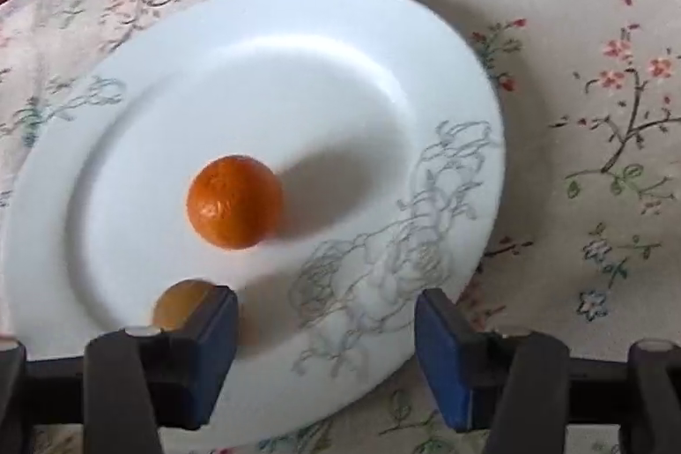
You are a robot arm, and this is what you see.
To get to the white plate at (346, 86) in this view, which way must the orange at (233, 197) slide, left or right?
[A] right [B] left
A
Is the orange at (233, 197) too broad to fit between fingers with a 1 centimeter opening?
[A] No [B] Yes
B
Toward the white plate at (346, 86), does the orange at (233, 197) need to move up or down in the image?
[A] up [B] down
A
